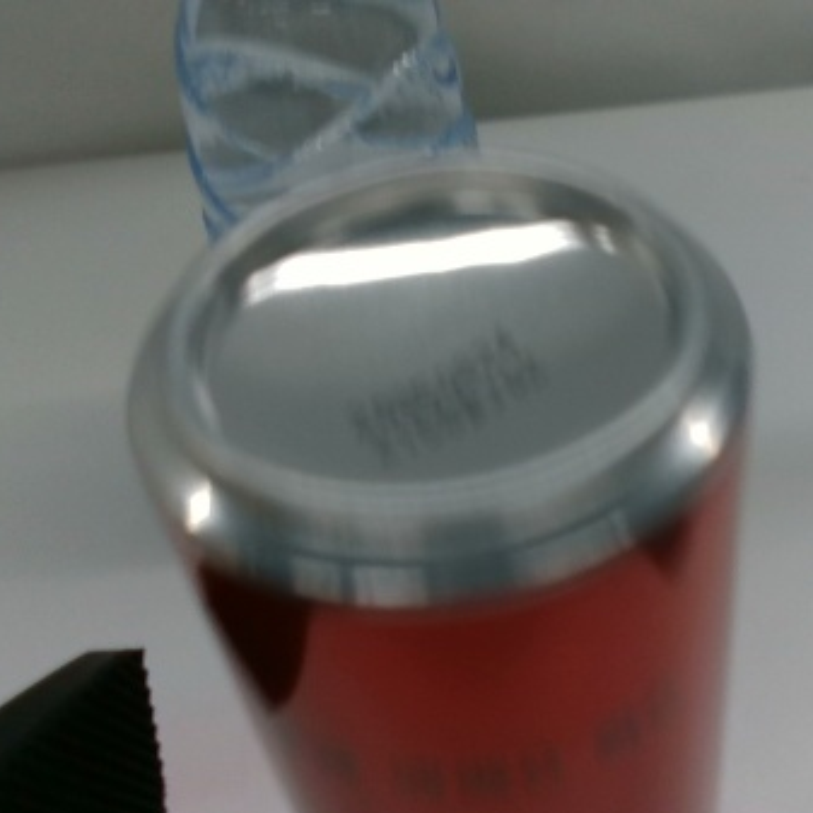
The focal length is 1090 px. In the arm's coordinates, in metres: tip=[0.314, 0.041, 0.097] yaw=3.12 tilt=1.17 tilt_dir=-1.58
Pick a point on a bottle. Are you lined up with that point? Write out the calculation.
Bottle: at (322, 88)
Going straight down, the gripper lands: below the picture
Offset right in the picture ~ -0.050 m
Offset up in the picture ~ 0.148 m
Picture right, in the arm's axes = (cos(yaw), sin(yaw)) = (cos(3.12), sin(3.12)) = (-1.000, 0.022)
Picture up, in the arm's axes = (-sin(yaw), cos(yaw)) = (-0.022, -1.000)
Move = offset right * picture right + offset up * picture up = -0.050 * (-1.000, 0.022) + 0.148 * (-0.022, -1.000) = (0.047, -0.149) m
Goal = tip + move = (0.314, 0.041) + (0.047, -0.149) = (0.361, -0.108) m
Length of the move = sqrt(0.047**2 + (-0.149)**2) = 0.156 m
Lined up (within 0.02 m)? 0.156 >= 0.02, so no
